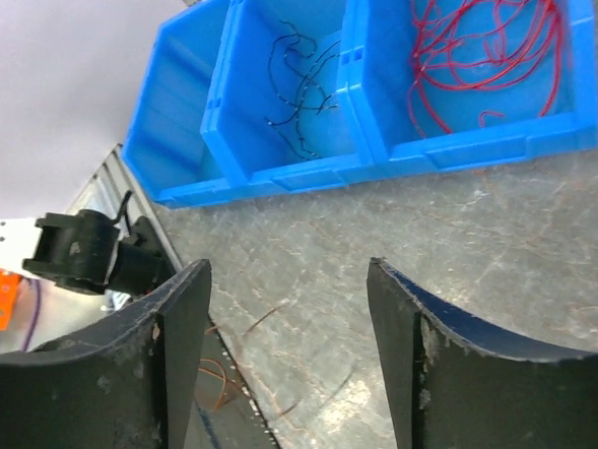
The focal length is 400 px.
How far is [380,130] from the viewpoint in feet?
1.029

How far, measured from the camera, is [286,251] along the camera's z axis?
1.392ft

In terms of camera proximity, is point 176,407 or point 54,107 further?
point 54,107

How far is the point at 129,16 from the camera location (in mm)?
610

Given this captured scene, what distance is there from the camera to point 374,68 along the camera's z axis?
31.5 cm

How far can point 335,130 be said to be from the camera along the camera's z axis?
1.430 feet

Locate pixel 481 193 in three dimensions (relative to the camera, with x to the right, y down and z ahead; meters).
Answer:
(0.152, -0.026, 0.331)

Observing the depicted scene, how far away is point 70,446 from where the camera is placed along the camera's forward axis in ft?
0.197

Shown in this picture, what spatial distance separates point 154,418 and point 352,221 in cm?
31.6

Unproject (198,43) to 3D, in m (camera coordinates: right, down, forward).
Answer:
(-0.138, -0.248, 0.537)

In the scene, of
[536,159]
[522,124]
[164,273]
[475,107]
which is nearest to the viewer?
[522,124]

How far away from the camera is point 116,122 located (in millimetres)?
697

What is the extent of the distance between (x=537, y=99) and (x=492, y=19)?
0.337 ft

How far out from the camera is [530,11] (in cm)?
35.2

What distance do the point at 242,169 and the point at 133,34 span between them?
1.297 ft

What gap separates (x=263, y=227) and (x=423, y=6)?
0.294 m

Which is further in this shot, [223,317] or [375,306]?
[223,317]
